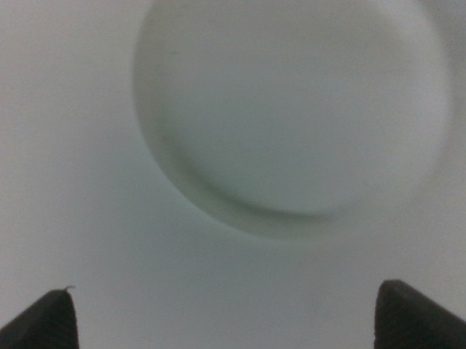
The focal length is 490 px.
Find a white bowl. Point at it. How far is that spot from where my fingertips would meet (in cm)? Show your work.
Where the fingertips would meet: at (227, 322), depth ≈ 11.9 cm
White bowl: at (292, 108), depth ≈ 30.4 cm
Forward = object depth - fingertip depth = 30.4 - 11.9 = 18.5 cm
Right of the fingertips ≈ 4.6 cm
Down from the fingertips ≈ -8.5 cm
Straight-line distance = sqrt(forward^2 + right^2 + down^2) = sqrt(18.5^2 + 4.6^2 + (-8.5)^2) = 20.9 cm
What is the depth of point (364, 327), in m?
0.290
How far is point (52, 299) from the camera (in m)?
0.108
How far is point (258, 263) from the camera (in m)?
0.292
